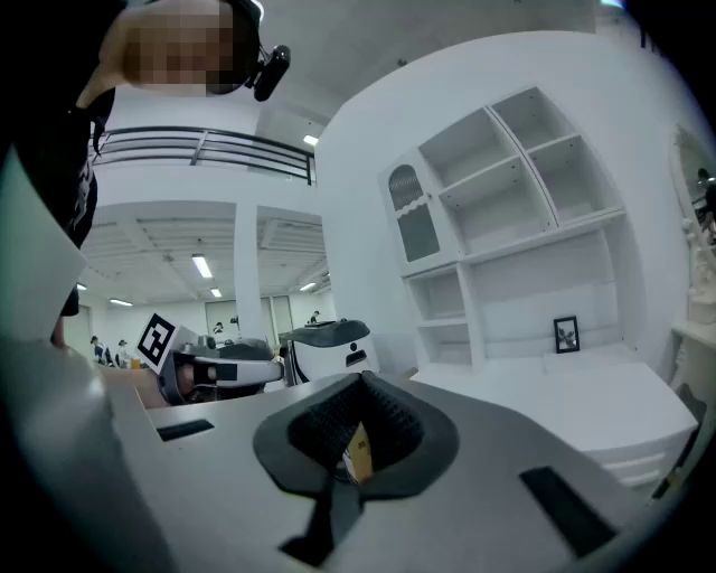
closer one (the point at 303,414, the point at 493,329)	the point at 303,414
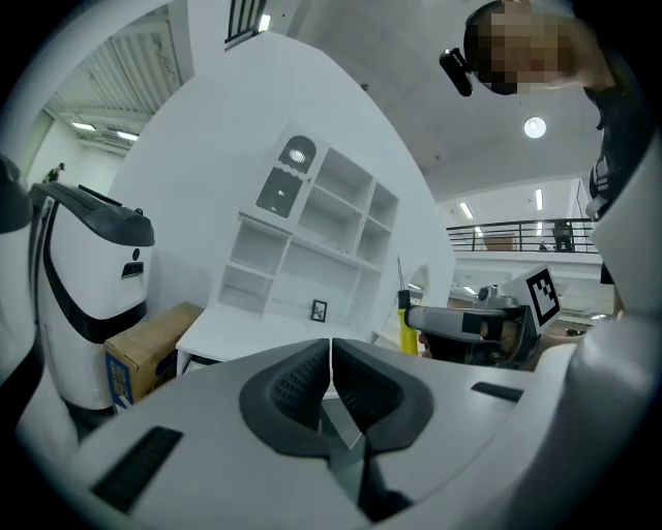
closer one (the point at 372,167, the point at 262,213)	the point at 262,213
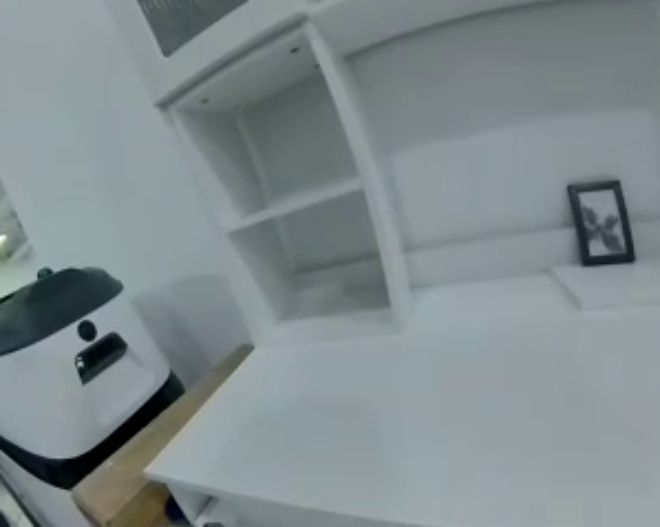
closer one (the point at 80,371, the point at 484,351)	the point at 484,351
